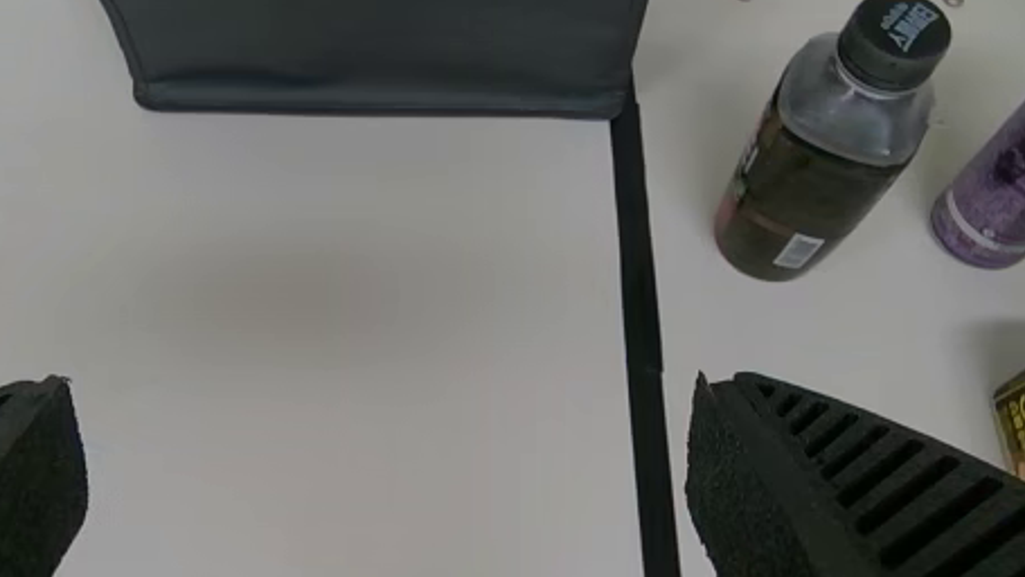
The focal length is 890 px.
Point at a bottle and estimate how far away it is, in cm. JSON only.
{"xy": [845, 118], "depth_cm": 38.2}
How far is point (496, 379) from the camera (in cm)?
47.0
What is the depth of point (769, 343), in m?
0.481
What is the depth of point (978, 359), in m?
0.478
